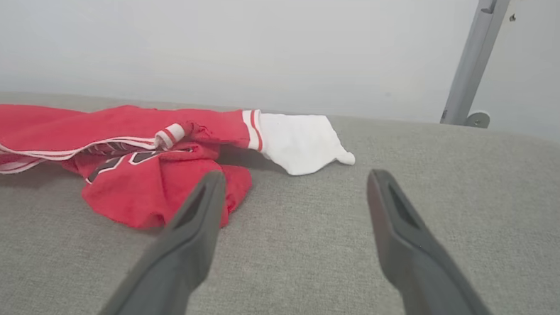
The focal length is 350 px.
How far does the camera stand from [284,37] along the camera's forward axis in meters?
0.58

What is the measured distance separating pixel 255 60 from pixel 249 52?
17 millimetres

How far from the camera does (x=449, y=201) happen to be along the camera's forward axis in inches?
13.81

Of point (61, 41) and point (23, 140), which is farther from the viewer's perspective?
point (61, 41)

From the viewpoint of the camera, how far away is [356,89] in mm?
632

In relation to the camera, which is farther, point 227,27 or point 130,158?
point 227,27

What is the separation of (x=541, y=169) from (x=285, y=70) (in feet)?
1.32

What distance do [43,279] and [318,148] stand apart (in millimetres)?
275

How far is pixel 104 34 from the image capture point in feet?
1.97

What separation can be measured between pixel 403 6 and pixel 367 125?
0.23 meters

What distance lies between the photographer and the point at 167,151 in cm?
28.6

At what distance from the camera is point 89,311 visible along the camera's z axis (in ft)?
0.88

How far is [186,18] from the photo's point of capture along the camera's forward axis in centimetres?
56.7

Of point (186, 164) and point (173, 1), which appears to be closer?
point (186, 164)

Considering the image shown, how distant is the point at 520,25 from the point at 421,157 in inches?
13.33

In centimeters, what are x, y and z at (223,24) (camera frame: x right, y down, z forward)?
(-9.4, -22.3, 57.1)

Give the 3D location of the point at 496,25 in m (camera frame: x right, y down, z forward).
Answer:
(0.350, -0.211, 0.535)

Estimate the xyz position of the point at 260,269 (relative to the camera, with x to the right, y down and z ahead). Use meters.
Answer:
(-0.015, 0.089, 0.292)

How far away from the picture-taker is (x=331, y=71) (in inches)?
24.08

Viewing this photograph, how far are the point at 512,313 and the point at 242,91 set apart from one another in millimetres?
518

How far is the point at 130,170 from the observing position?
0.27m
